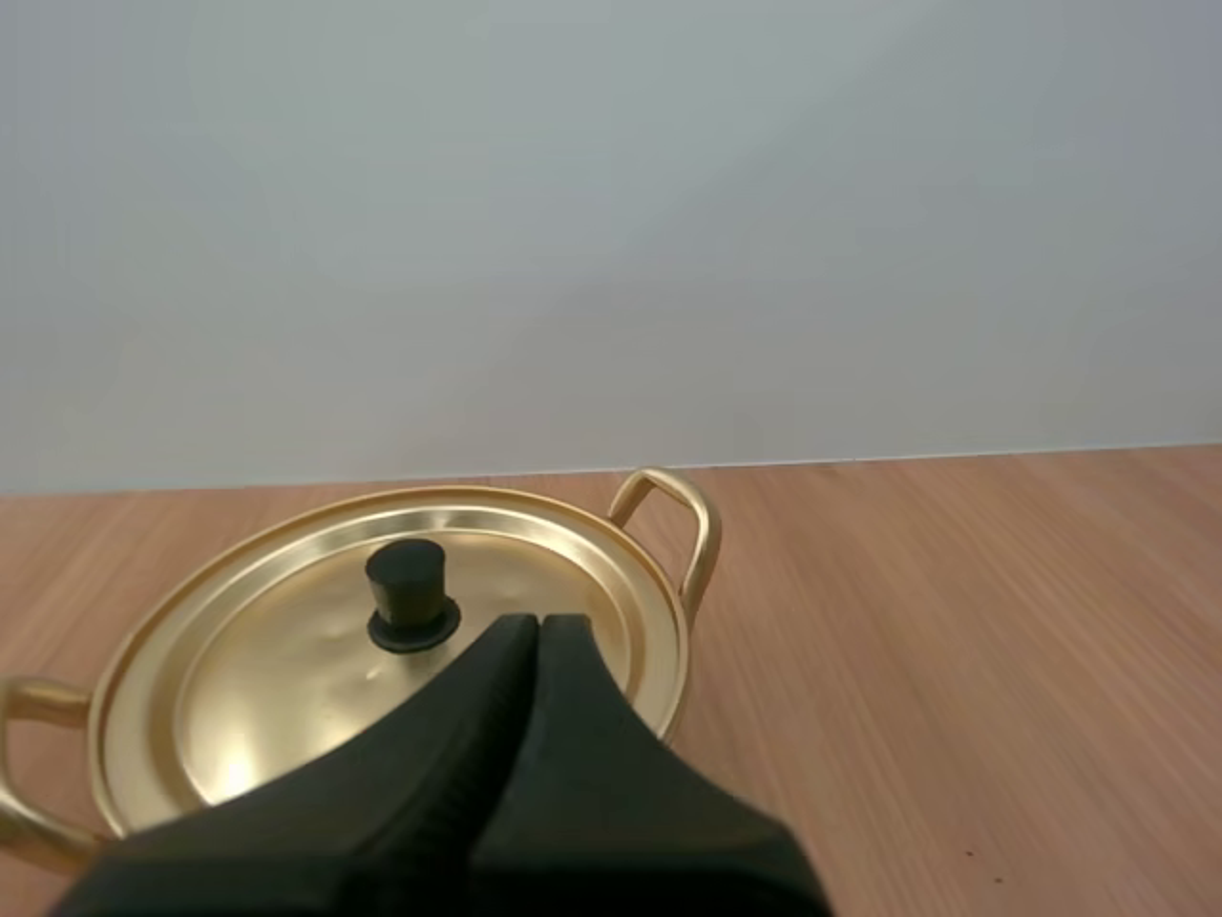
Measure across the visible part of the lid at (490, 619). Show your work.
True size ≈ 17.0 cm
Edge pixels: (97, 690), (704, 581)
Size in the image = √((704 − 97)² + (690 − 581)²) = 617 px
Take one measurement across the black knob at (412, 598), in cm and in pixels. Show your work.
True size ≈ 3.1 cm
Edge pixels: (409, 539), (415, 650)
Size in the image = √((415 − 409)² + (650 − 539)²) = 111 px
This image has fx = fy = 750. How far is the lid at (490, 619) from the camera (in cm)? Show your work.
Depth = focal length × true size ÷ size in the image = 750 × 17.0 ÷ 617 = 20.7 cm
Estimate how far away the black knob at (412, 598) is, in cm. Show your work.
Depth = focal length × true size ÷ size in the image = 750 × 3.1 ÷ 111 = 20.9 cm
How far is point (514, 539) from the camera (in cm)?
26.9
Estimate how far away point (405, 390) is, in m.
0.41
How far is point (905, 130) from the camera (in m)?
0.37
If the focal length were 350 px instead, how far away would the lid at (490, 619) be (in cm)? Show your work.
Depth = focal length × true size ÷ size in the image = 350 × 17.0 ÷ 617 = 9.6 cm
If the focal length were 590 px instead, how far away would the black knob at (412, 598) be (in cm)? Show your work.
Depth = focal length × true size ÷ size in the image = 590 × 3.1 ÷ 111 = 16.5 cm
